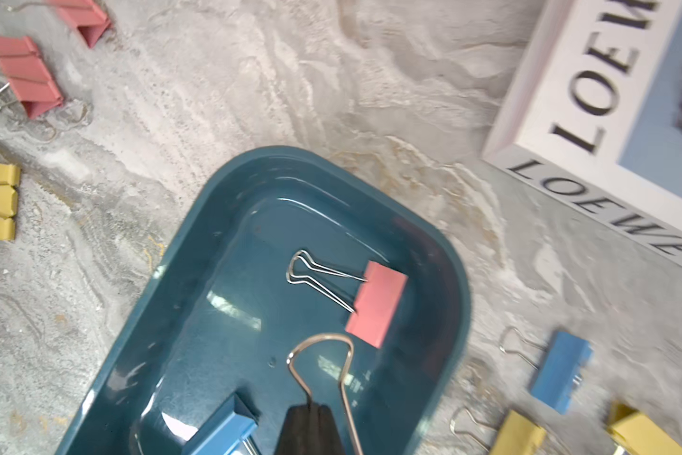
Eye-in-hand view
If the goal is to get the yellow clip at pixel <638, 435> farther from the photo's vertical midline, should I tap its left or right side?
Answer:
left
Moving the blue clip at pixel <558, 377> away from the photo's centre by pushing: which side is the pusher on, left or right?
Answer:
left
